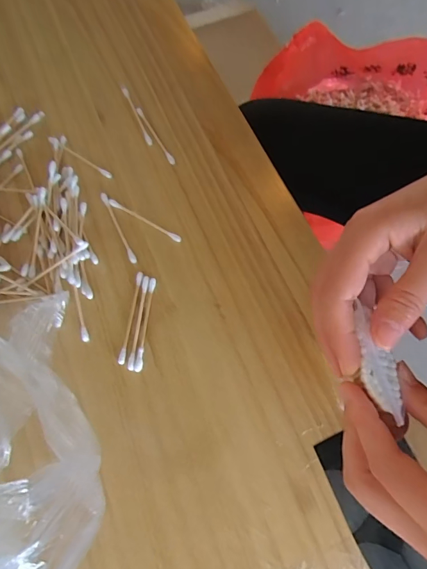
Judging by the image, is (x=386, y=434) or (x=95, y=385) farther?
(x=95, y=385)

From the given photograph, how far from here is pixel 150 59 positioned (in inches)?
14.82

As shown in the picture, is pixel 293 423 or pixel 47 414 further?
pixel 293 423

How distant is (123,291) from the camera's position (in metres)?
0.296

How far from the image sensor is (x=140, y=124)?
1.144ft

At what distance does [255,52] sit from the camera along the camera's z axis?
47.63 inches

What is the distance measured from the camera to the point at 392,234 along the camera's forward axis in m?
0.193

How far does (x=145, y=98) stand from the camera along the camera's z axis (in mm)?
358

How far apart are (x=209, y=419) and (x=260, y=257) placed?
13.2 cm

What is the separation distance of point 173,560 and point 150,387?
108 mm

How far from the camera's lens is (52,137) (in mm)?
339

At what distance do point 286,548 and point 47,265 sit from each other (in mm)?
266

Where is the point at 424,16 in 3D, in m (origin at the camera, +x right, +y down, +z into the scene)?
(0.669, -0.850, 1.174)

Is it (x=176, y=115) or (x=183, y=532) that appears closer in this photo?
(x=183, y=532)

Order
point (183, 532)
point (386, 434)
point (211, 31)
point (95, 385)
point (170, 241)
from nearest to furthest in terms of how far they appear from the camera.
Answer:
point (386, 434), point (183, 532), point (95, 385), point (170, 241), point (211, 31)

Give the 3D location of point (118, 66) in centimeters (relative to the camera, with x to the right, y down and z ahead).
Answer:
(-9.6, -22.1, 37.4)

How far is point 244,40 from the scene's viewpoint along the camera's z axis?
117.4cm

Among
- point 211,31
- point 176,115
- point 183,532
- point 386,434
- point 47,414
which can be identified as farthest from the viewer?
point 211,31

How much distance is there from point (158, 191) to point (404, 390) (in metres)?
0.242

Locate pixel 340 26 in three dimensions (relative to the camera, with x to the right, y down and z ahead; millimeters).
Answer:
(406, -824, 1180)

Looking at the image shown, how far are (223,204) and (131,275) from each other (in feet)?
0.328

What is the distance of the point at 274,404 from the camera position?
0.265 meters

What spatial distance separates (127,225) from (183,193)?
0.182ft
